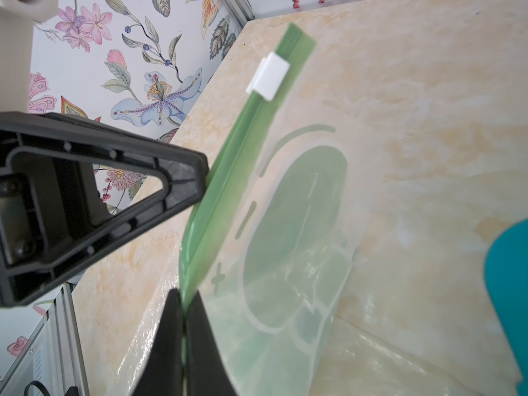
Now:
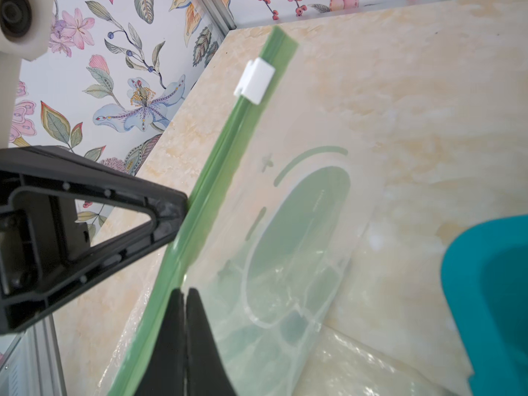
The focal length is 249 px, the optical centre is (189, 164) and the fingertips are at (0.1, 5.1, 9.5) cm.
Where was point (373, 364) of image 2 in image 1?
[402, 366]
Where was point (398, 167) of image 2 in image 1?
[431, 159]
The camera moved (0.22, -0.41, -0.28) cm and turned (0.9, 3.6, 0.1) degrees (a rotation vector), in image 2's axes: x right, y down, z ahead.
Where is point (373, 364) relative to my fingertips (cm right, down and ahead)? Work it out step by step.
In image 1: (402, 366)
Lens distortion: small
With the camera's turn undone = (402, 366) rotated by (-0.9, -3.6, -0.1) degrees = (379, 362)
Parallax in x = 379 − 373 = 6 px, too small to triangulate
Depth ≈ 20.0 cm
Right of the camera ≈ 14.9 cm
Down from the camera ≈ 15.0 cm
From the fingertips = (right, down, depth) − fingertips = (14.9, 15.0, 20.0) − (0.1, 5.1, 9.5) = (14.8, 9.9, 10.5) cm
Between the fingers? no
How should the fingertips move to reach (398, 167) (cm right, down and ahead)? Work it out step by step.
In image 1: (431, 159)
Lens distortion: small
With the camera's turn undone = (431, 159) rotated by (-0.9, -3.6, -0.1) degrees = (402, 163)
Parallax in x = 402 − 398 = 4 px, too small to triangulate
Depth ≈ 25.1 cm
Right of the camera = (x − centre x) × depth ÷ focal length = (398 − 189) × 25.1 ÷ 249 = 21.1 cm
Down from the camera = (y − centre y) × depth ÷ focal length = (167 − 164) × 25.1 ÷ 249 = 0.3 cm
From the fingertips = (right, down, depth) − fingertips = (21.1, 0.3, 25.1) − (0.1, 5.1, 9.5) = (21.0, -4.8, 15.6) cm
Between the fingers? no
